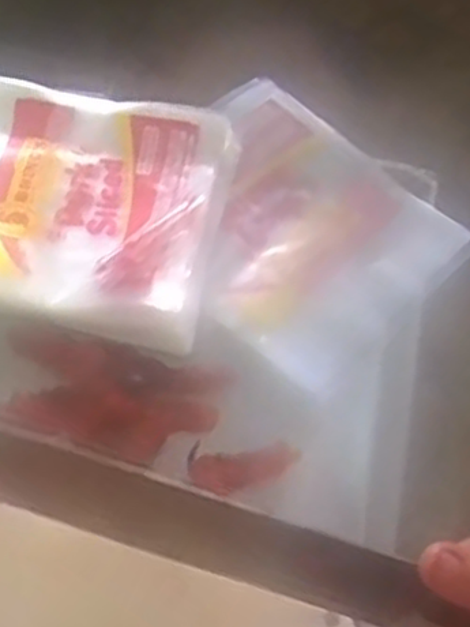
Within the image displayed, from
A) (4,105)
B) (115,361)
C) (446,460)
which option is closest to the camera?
(115,361)

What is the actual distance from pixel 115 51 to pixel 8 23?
19.1 centimetres

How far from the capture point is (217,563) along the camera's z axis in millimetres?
350

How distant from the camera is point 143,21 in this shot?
5.199ft

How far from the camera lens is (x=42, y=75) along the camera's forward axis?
169.7cm

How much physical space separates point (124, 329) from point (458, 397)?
1.146 metres

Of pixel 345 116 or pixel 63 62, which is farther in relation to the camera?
pixel 345 116

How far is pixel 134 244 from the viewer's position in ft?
1.630

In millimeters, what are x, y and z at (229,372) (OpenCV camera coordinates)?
(-3, 34, 515)

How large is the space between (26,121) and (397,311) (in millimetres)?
258

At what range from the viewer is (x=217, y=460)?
47.9cm

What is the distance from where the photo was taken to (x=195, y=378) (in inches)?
20.05

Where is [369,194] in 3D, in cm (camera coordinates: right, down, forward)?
(8.6, -7.6, 59.1)

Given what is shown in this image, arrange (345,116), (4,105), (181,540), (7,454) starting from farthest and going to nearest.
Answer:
(345,116)
(4,105)
(181,540)
(7,454)

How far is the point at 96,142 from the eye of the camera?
1.857ft

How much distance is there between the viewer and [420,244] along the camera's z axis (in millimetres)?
575

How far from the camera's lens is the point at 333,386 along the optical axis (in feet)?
1.730

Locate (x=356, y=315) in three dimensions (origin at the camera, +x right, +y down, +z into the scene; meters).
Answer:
(0.073, 0.002, 0.555)

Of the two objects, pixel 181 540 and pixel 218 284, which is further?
pixel 218 284

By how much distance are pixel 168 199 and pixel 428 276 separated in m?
0.166

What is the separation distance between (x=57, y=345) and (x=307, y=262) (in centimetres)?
16.6

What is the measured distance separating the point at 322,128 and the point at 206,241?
13.1 cm

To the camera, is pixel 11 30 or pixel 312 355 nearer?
pixel 312 355
